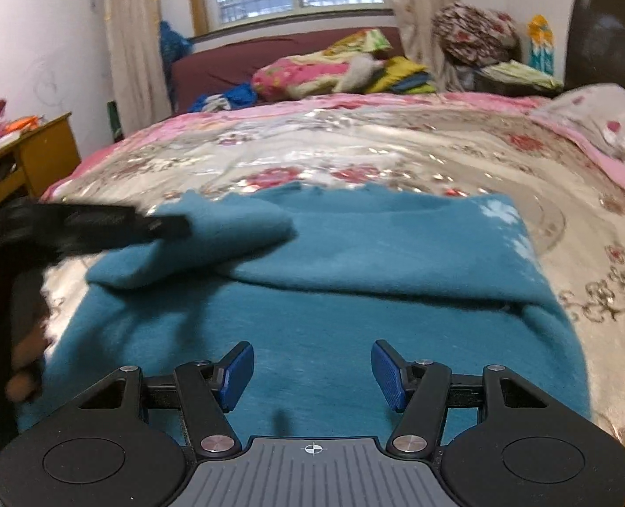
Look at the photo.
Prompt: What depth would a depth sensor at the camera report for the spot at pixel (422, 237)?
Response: 277 mm

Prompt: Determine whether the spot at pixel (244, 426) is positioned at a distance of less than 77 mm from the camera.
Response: No

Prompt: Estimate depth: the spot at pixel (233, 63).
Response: 1879 mm

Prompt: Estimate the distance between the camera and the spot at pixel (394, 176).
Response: 463 mm

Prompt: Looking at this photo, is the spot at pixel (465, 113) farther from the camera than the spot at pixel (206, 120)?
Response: No

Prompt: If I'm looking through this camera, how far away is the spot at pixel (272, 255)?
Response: 282 mm

